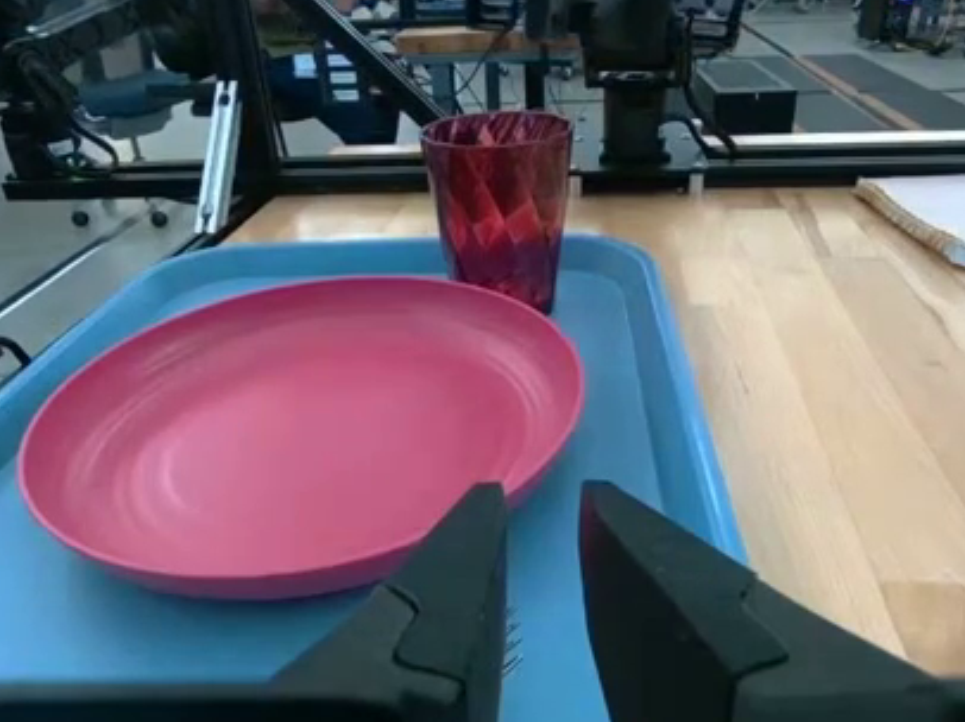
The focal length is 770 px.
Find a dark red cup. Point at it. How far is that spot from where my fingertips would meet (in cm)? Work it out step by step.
Where the fingertips would meet: at (560, 518), depth ≈ 10.9 cm
Dark red cup: at (497, 150), depth ≈ 40.8 cm
Ahead = object depth - fingertip depth = 40.8 - 10.9 = 29.9 cm
Right of the fingertips ≈ -0.4 cm
Down from the fingertips ≈ -14.3 cm
Distance = sqrt(ahead^2 + right^2 + down^2) = sqrt(29.9^2 + (-0.4)^2 + (-14.3)^2) = 33.1 cm
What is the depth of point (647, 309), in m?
0.449
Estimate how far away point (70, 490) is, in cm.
32.9
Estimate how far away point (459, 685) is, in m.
0.055
